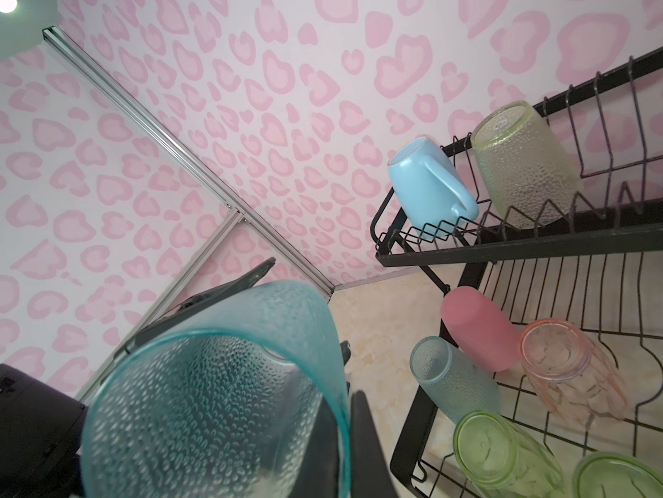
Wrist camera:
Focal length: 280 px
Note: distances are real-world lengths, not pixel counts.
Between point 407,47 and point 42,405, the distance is 52 centimetres.
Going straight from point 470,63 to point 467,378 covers 40 centimetres.
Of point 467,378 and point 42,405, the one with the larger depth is point 467,378.
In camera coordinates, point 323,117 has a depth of 56 centimetres.
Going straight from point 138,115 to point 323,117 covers 52 centimetres.
